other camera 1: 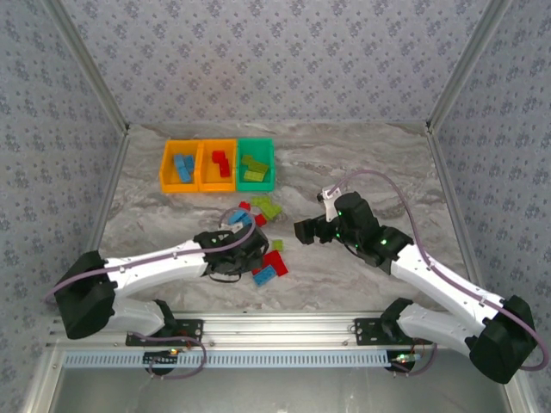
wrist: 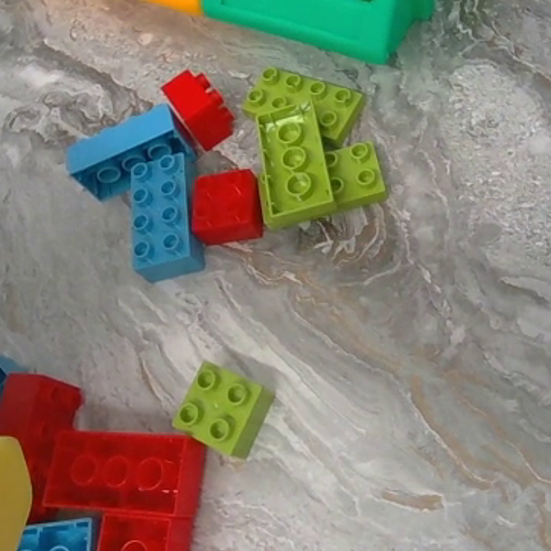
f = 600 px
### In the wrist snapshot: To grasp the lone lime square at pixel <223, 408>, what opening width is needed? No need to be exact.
About 3 cm

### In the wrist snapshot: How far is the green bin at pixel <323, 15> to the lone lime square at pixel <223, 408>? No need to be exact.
About 20 cm

